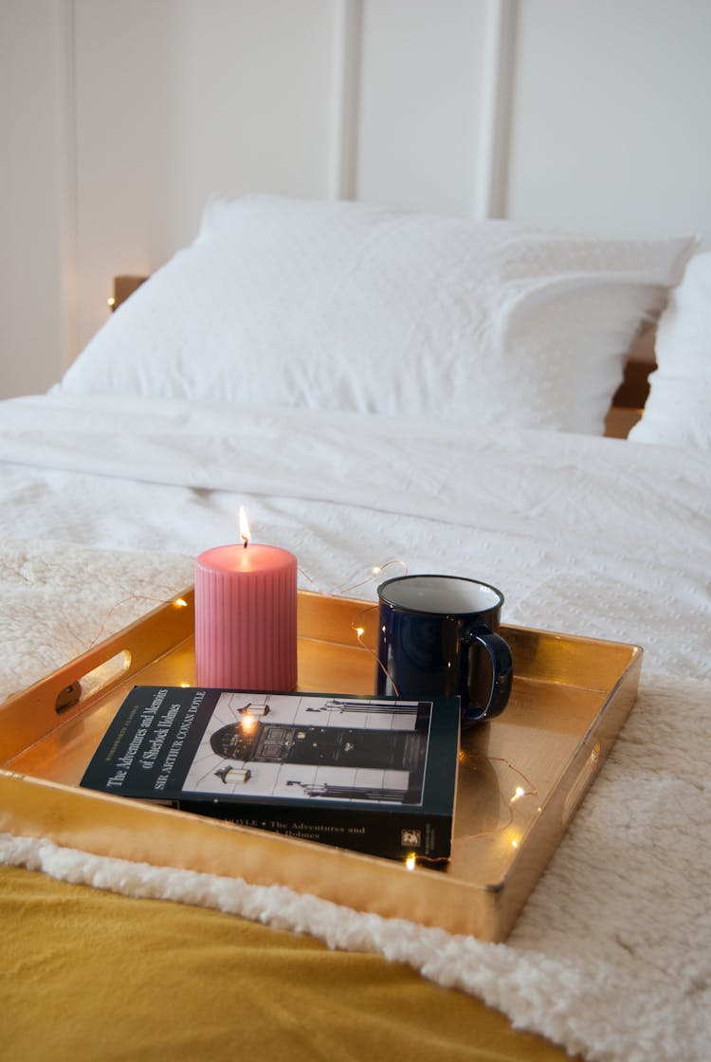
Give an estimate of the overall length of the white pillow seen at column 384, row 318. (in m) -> Around 0.656 m, longest side.
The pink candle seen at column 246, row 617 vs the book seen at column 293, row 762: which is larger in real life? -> The book is bigger in reality.
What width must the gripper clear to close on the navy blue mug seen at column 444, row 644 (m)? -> 0.097 m
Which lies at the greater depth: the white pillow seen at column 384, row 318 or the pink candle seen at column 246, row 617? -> The white pillow is the more distant one.
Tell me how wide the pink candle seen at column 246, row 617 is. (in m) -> Close to 0.063 m.
